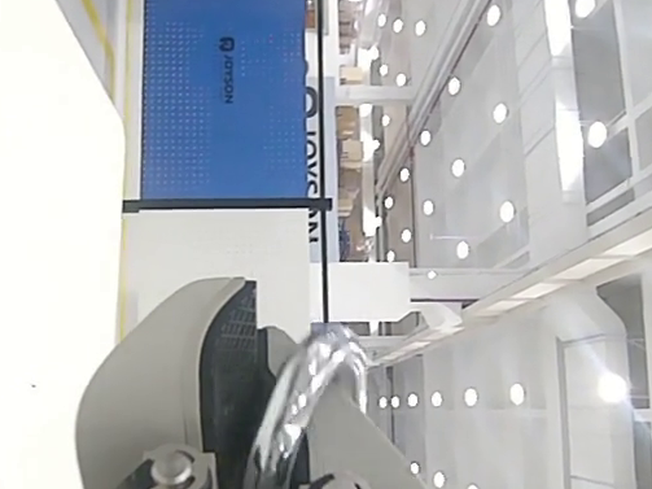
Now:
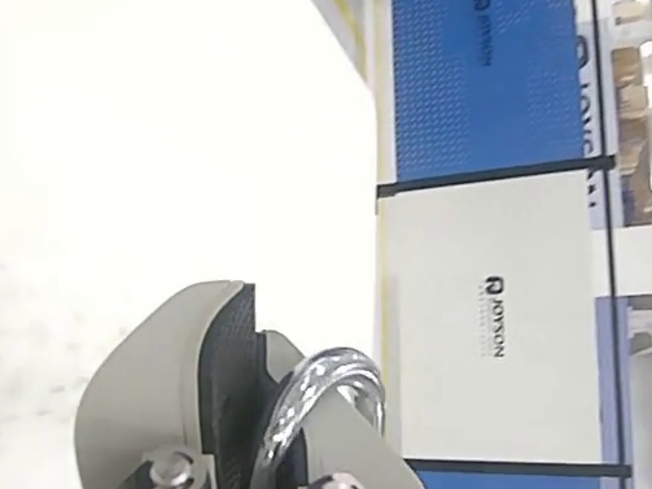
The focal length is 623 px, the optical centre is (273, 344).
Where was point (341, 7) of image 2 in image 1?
[92, 19]
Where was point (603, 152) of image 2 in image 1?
[323, 194]
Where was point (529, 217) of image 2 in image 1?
[261, 245]
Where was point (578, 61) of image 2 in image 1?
[307, 111]
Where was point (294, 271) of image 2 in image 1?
[48, 274]
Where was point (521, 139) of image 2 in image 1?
[257, 174]
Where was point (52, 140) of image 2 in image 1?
out of view
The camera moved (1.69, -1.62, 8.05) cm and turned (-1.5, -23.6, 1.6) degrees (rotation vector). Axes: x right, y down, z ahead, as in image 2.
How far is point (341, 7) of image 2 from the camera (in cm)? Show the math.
Match in image 1: (92, 19)
Lens distortion: small
Corrected for the turn = (92, 19) rotated by (1.5, 23.6, -1.6) degrees = (344, 11)
Disparity in y = 11 - 7 = 4 px, too small to triangulate
Estimated depth ≈ 294.3 cm
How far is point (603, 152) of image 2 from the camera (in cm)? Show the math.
Match in image 1: (323, 194)
Lens distortion: small
Corrected for the turn = (323, 194) rotated by (1.5, 23.6, -1.6) degrees = (603, 150)
Disparity in y = 150 - 152 = -2 px, too small to triangulate
Estimated depth ≈ 287.1 cm
